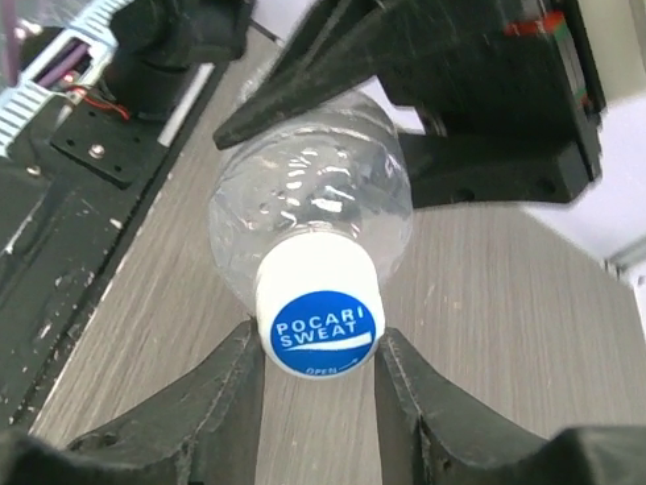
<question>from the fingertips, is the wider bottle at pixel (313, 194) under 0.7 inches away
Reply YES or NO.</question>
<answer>NO</answer>
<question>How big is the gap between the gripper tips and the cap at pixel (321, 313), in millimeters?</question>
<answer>25 millimeters</answer>
